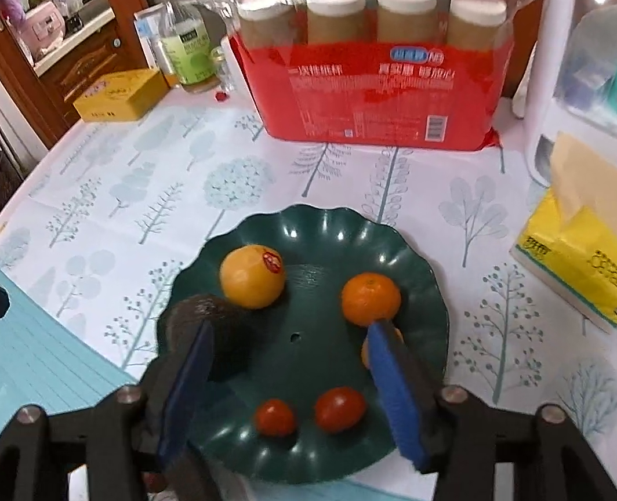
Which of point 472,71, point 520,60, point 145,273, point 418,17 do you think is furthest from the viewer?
point 520,60

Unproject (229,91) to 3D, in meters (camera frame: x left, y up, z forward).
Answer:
(0.126, 0.257, 0.522)

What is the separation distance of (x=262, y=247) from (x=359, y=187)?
0.140 m

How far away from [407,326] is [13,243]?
569 millimetres

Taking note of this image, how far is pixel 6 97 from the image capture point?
0.976 meters

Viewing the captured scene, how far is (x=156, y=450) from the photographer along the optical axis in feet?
0.211

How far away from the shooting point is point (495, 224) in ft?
1.062

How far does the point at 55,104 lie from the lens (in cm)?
103.1

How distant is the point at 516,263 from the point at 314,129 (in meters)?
0.266

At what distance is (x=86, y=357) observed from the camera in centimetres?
30.5

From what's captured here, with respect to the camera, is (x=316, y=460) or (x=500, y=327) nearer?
(x=316, y=460)

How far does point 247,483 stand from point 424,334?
0.181 meters

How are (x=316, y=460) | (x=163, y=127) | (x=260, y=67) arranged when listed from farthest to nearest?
(x=163, y=127), (x=260, y=67), (x=316, y=460)

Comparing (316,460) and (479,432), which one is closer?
(479,432)

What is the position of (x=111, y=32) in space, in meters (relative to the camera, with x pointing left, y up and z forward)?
(0.885, 0.982, 1.199)

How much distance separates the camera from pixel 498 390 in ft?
0.792

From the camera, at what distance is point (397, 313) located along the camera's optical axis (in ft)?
0.921

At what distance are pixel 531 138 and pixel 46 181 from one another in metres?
0.718

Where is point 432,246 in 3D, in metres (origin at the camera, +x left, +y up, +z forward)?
(-0.118, 0.003, 0.323)

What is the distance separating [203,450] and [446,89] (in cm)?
38.1

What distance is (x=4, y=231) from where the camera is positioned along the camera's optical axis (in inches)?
17.33

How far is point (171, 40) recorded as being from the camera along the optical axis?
449 millimetres

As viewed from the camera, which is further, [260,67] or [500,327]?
[260,67]
